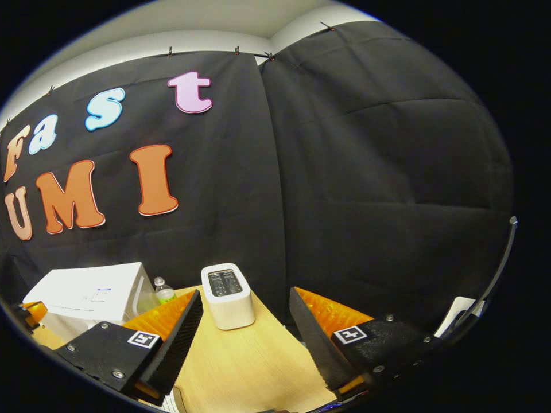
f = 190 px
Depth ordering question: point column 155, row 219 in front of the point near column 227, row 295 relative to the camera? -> no
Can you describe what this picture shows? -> A fisheye view shows two gripper fingers with orange inner parts reaching over a wooden table holding a white rounded device, a white box and a small bottle, with colorful letters spelling "Fast UMI" on a black curtain behind.
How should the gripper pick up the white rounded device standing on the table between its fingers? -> Center the fingers on its left and right sides, close gently until it is held firmly, and lift it straight up.
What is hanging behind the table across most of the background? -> A black cloth curtain
